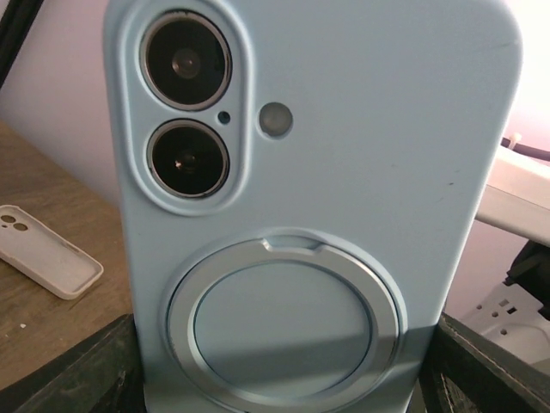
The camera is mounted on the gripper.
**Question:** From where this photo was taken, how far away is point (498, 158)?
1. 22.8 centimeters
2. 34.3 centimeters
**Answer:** 1

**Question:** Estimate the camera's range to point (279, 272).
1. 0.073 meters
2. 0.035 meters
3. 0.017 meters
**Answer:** 1

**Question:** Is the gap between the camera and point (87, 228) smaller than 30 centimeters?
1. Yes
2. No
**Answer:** 2

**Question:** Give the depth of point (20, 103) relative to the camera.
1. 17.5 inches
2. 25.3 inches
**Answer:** 2

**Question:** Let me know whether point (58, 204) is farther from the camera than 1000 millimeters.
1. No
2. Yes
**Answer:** 1

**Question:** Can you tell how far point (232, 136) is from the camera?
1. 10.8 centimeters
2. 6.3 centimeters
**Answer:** 2

